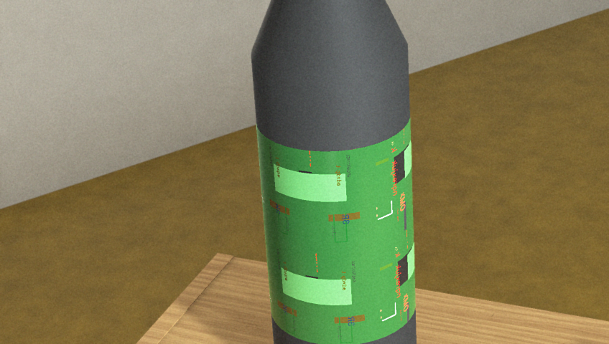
### Under 300 centimetres from the camera, the surface at (434, 187)?
no

### Tell me the distance between the camera and the surface at (371, 44). No need to be exact. Say it as you would aloud.
seventy-four centimetres

### Distance of the surface at (56, 131) from the lens? No need to be exact. Say it as you would aloud.
four hundred four centimetres

### Is the surface at (287, 36) further back in the scene than the surface at (439, 294)?
no

### Can you tell me whether the surface at (390, 161) or the surface at (13, 184) is closer to the camera?
the surface at (390, 161)

### how far away is the surface at (371, 44) from the surface at (287, 36)
No need to be exact. Say it as you would aloud.
four centimetres

### What is the direct line distance between the surface at (439, 294) and the surface at (13, 184)? No need to be exact. Say it as you would aloud.
three hundred twenty-two centimetres

